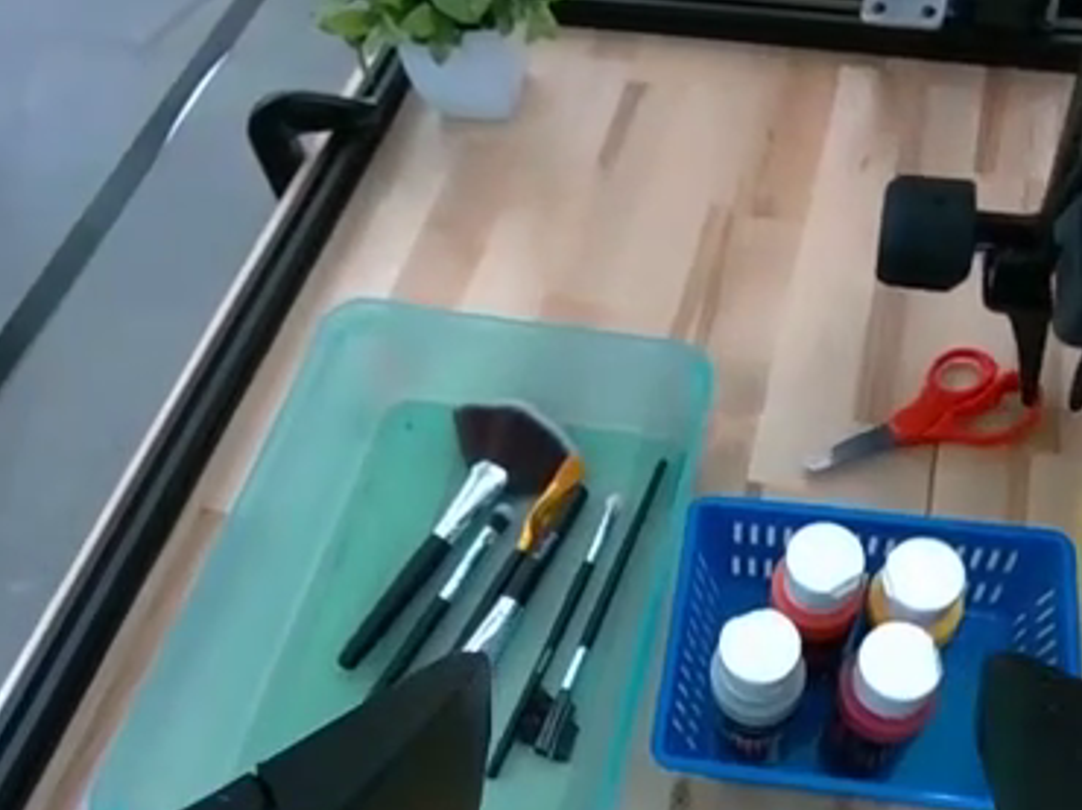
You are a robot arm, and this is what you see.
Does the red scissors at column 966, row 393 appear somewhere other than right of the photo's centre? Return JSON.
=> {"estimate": "no"}
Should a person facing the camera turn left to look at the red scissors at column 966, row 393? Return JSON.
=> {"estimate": "yes"}
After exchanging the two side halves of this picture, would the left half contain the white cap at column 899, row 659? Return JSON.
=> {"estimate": "yes"}
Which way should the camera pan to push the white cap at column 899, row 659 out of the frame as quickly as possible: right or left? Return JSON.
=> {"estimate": "left"}
